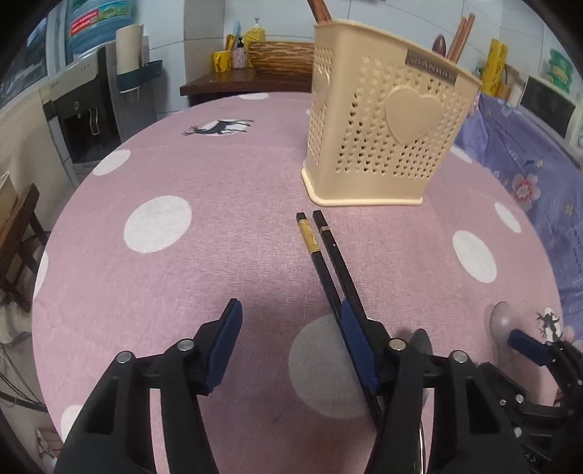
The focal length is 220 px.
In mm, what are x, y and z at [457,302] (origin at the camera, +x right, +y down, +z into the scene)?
(138, 48, 145)

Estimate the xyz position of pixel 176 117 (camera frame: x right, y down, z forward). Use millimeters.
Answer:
(-221, -243, 336)

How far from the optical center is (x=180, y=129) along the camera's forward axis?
0.296 m

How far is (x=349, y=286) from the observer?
14.4 centimetres

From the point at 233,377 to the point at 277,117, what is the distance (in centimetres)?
36.7

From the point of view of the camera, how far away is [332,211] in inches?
7.70

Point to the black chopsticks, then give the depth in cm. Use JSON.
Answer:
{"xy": [338, 260], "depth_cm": 15.6}

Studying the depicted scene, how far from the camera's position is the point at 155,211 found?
0.180 m

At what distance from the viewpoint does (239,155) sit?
0.245m

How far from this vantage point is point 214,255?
15.7 cm

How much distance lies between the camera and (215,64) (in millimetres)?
699

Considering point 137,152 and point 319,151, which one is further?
point 137,152

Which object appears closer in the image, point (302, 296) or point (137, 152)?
point (302, 296)

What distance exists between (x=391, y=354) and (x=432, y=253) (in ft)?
0.475

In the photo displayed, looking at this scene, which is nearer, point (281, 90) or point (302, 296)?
point (302, 296)

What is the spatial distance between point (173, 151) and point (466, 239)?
37.5 cm

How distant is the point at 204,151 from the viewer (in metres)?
0.248

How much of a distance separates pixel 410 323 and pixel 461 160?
405mm
